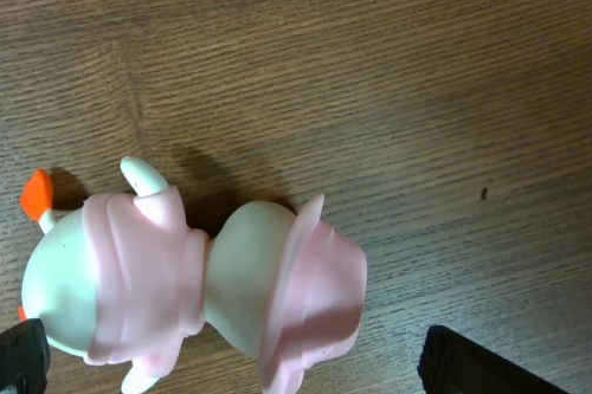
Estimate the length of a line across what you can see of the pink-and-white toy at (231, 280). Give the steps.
True size ≈ 9.9 cm
Endpoints: (26, 271), (364, 287)
Apparent size = √((364 - 26)² + (287 - 271)²) = 338 px
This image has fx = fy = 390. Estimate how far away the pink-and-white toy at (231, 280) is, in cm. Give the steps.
Depth = focal length × true size / apparent size = 390 × 9.9 / 338 = 11.4 cm
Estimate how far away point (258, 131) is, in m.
0.150
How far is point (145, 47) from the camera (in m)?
0.141
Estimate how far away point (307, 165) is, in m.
0.154
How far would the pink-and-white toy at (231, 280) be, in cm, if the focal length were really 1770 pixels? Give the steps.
Depth = focal length × true size / apparent size = 1770 × 9.9 / 338 = 51.8 cm
